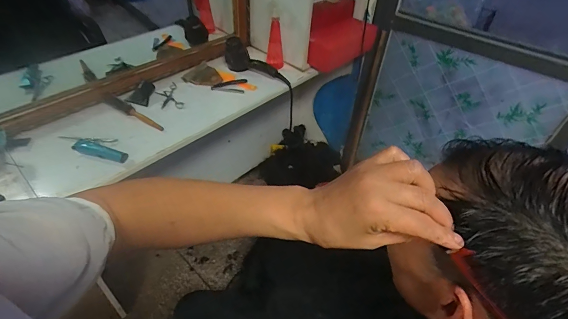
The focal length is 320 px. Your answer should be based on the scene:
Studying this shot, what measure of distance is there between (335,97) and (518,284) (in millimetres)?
1637

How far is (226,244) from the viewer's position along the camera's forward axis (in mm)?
1508

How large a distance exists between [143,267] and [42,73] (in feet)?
2.720

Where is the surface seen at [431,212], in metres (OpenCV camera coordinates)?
(0.114, 0.041, 0.249)

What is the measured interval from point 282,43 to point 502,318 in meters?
1.123

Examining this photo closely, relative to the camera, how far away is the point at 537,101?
1.209 metres

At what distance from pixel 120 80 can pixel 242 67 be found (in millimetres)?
421

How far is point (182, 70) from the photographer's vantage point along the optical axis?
1.177m

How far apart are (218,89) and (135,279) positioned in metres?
0.868

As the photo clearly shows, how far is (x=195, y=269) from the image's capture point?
1.442 m

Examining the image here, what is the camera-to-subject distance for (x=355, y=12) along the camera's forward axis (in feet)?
4.397

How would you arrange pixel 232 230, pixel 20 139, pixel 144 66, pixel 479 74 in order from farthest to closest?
1. pixel 479 74
2. pixel 144 66
3. pixel 20 139
4. pixel 232 230

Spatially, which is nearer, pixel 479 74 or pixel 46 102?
pixel 46 102

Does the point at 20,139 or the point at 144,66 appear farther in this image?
the point at 144,66

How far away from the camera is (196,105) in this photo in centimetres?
106.4

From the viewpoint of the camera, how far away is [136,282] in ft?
4.409

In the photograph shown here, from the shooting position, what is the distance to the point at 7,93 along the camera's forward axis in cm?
102.8

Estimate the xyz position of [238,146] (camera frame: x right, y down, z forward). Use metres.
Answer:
(-0.242, -0.071, 1.714)

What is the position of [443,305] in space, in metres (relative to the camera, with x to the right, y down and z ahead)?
(0.156, 0.143, 0.316)

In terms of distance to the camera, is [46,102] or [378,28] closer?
[46,102]

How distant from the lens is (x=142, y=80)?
106.8cm

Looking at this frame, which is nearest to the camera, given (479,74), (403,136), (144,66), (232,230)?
(232,230)

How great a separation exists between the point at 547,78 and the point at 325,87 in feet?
3.111
